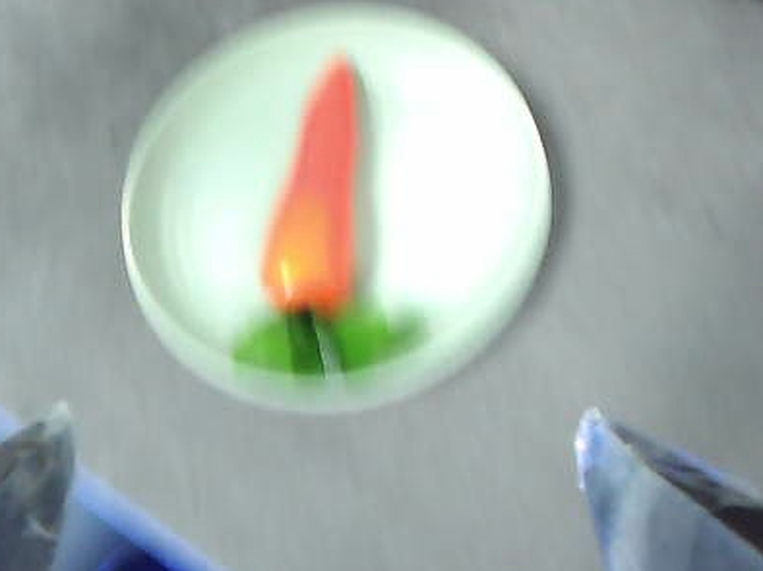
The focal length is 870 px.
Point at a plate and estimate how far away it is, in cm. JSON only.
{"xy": [471, 194], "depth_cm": 41.0}
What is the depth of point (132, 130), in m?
0.46
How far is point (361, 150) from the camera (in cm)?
43.1
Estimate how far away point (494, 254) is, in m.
0.39
